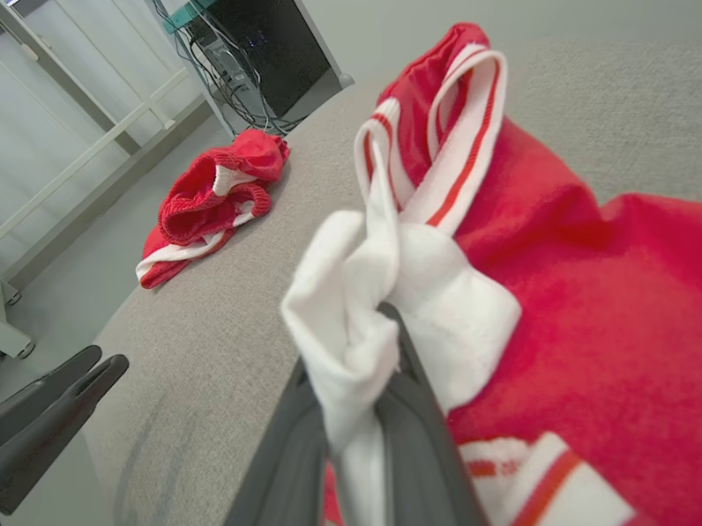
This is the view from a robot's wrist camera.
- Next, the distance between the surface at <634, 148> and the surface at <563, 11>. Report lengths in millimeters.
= 484
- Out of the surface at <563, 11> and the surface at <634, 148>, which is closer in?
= surface at <634, 148>
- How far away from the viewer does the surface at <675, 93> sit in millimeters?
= 239
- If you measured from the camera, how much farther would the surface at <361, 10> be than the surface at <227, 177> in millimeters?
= 483
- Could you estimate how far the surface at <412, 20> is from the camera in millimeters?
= 768
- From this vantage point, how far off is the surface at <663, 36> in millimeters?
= 303
